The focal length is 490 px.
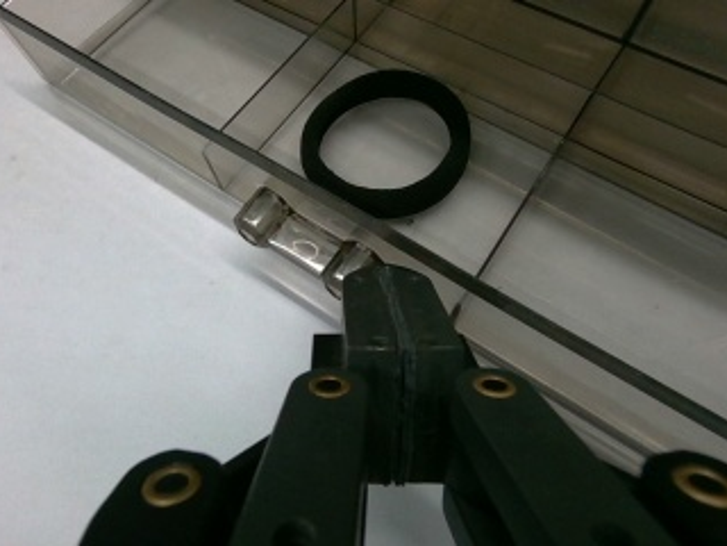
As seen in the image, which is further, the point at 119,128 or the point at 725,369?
the point at 119,128

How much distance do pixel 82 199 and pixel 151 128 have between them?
0.095ft

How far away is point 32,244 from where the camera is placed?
129 mm

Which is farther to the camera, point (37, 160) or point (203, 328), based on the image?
point (37, 160)

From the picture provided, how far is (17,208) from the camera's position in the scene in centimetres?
13.4

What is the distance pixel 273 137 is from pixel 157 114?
3.6 centimetres

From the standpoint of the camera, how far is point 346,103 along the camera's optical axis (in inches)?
5.62

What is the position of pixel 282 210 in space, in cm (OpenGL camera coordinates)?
(-1.8, 1.4, -11.0)

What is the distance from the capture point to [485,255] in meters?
0.127

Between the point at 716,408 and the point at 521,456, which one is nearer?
the point at 521,456

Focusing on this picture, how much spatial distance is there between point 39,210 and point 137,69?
0.184ft

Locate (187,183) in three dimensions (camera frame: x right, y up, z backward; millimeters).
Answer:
(-50, 25, -137)

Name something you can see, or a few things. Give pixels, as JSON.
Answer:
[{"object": "black ring", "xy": [382, 142]}, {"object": "clear handle", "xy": [301, 242]}]

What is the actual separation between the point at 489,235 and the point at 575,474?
0.272 ft

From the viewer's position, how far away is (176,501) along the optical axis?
52 mm

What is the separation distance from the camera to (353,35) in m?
0.156

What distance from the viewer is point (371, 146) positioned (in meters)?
0.142

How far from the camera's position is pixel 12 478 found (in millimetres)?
104
